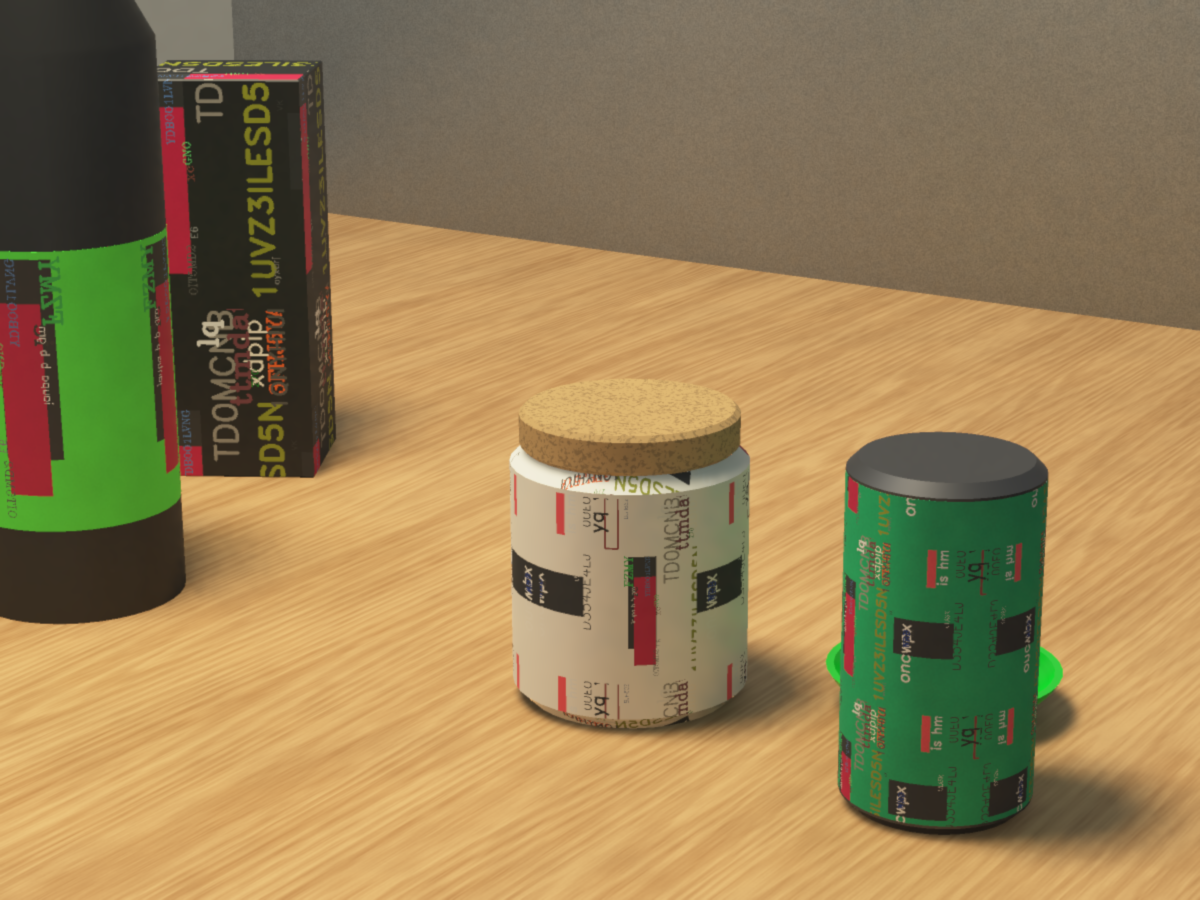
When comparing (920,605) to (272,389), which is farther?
(272,389)

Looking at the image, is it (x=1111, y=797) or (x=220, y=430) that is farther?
(x=220, y=430)

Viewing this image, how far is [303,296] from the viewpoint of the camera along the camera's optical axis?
117.1 centimetres

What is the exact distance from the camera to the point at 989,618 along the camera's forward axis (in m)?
0.79

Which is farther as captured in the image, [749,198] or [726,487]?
[749,198]

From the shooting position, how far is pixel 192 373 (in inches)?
46.67

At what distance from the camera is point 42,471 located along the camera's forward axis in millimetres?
989

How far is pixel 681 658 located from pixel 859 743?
0.10 meters

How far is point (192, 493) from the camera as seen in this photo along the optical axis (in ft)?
3.85

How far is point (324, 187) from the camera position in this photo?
3.987 ft

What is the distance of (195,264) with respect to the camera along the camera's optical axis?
1170 mm

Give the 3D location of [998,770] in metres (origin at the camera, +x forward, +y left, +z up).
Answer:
(0.810, -0.131, -0.105)

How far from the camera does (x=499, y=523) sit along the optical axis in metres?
1.13

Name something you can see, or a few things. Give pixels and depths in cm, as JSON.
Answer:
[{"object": "can", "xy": [941, 630], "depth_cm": 79.1}, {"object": "box", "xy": [248, 265], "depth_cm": 116.8}]

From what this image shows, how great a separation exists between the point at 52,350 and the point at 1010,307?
730 mm

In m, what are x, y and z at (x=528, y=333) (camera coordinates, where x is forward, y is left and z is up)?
(1.473, 0.043, 0.070)

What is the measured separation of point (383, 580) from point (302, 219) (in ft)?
0.66

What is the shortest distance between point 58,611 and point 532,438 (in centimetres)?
23.9
